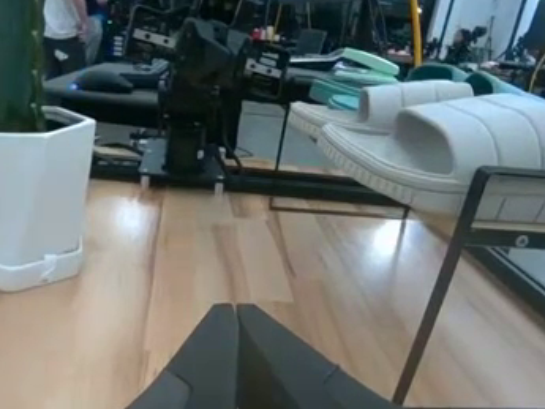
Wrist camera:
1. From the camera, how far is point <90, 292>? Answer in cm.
Close to 44.2 centimetres.
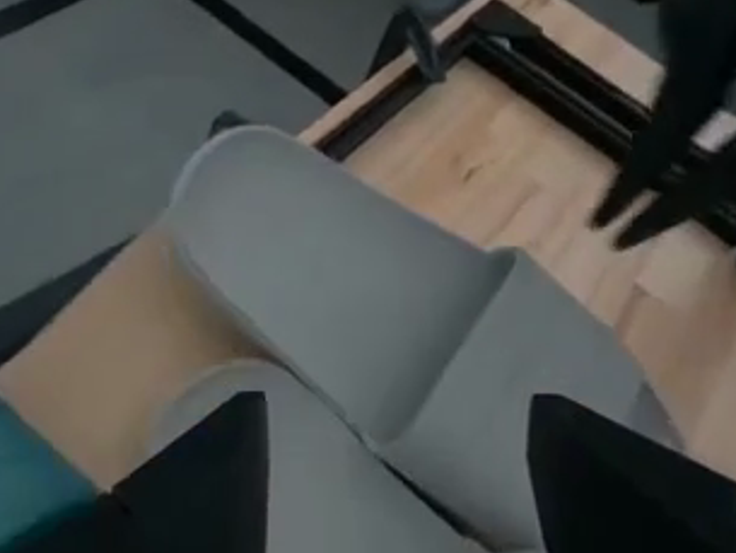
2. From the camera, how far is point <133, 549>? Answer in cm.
Close to 6.3 centimetres.
